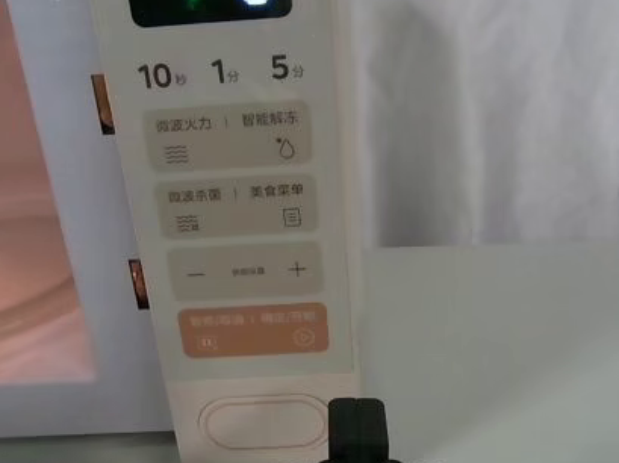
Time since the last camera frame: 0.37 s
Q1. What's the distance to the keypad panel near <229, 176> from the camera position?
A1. 213 mm

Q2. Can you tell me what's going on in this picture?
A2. A black gripper is in front of the control panel of what looks like a microwave, with Chinese-labelled buttons and pale cloth hanging behind it.

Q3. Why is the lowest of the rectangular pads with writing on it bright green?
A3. It isn't green; that pad is orange-brown.

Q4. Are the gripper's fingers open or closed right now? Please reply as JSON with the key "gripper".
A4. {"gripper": "closed"}

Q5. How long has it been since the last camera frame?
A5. It has been 0.37 s since the last camera frame.

